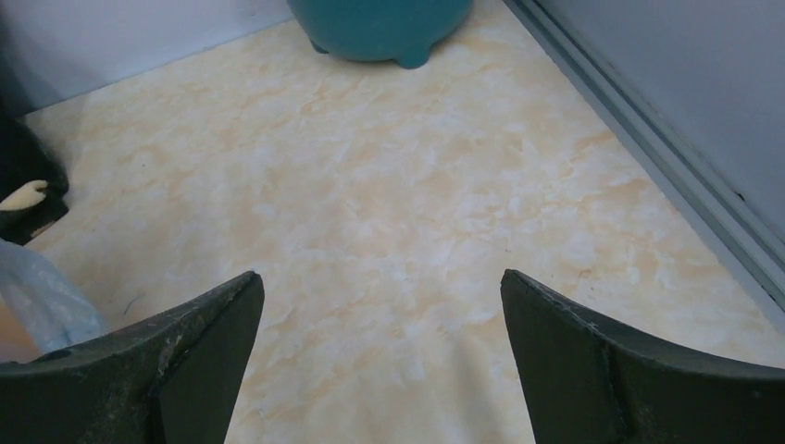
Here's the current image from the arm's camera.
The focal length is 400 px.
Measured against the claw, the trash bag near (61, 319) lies left.
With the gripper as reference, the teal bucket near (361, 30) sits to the left.
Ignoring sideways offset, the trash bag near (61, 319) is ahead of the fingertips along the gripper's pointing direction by 26 millimeters.
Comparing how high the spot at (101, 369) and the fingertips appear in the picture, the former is lower.
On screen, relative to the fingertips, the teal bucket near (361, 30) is higher.
